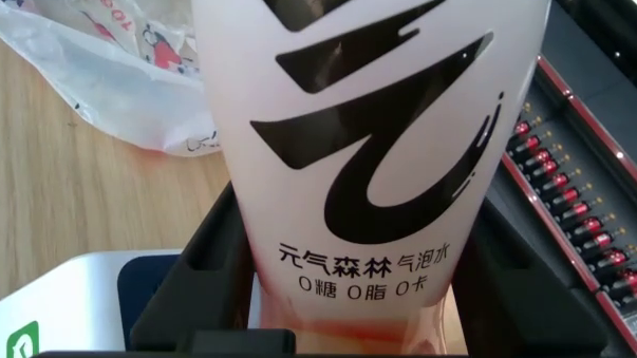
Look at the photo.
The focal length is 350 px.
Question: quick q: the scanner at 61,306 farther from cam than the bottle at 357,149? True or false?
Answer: True

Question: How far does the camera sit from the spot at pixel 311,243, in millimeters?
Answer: Roughly 73 millimetres

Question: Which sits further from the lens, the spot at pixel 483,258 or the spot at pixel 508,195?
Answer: The spot at pixel 508,195

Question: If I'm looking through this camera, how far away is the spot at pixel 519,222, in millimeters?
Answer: Roughly 1716 millimetres

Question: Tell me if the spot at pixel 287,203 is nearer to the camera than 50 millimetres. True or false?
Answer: False

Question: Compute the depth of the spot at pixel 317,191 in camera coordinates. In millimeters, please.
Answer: Roughly 66 millimetres

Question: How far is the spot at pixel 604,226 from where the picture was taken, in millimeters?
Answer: Roughly 1525 millimetres

